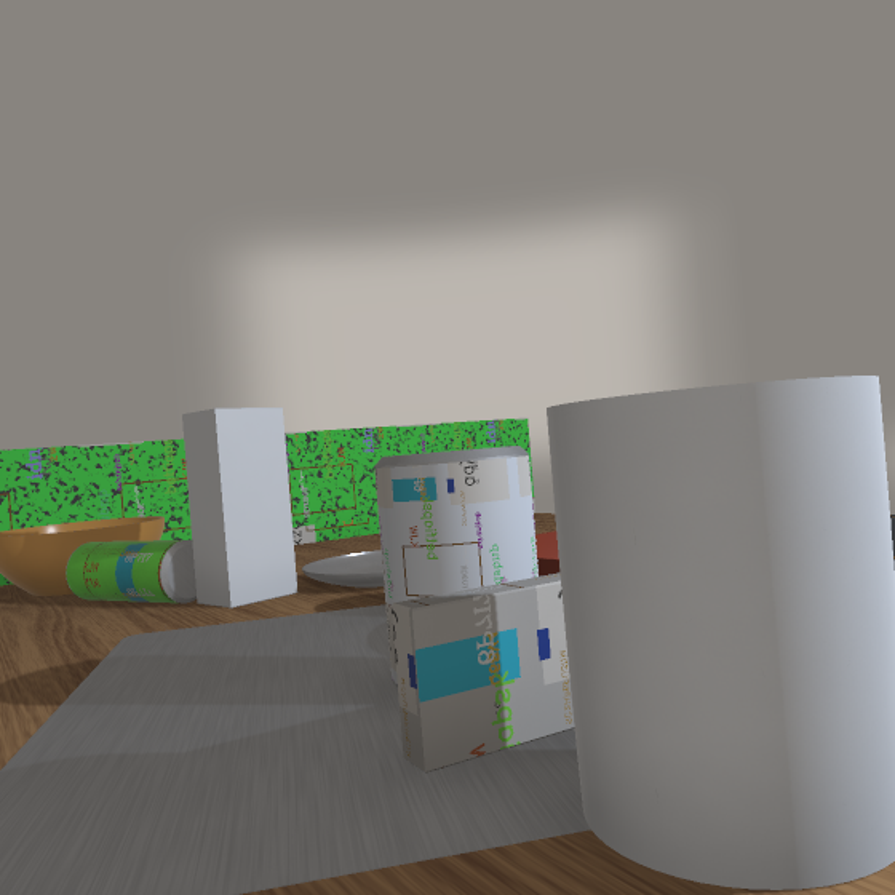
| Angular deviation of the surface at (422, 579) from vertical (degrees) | 0 |
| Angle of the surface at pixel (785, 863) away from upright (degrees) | 1 |
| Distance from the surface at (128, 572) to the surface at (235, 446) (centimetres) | 14.8 |
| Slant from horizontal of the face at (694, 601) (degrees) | 90 |
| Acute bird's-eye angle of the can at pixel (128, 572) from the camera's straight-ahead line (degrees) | 59 |
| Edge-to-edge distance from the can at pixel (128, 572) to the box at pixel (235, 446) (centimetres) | 1.0 |
